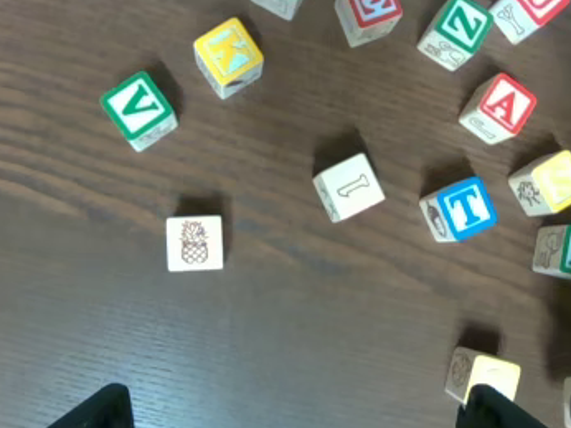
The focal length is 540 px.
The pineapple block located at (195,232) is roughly 0.030 m across.
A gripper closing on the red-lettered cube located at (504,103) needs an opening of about 0.034 m.
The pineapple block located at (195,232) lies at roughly 0.298 m from the camera.
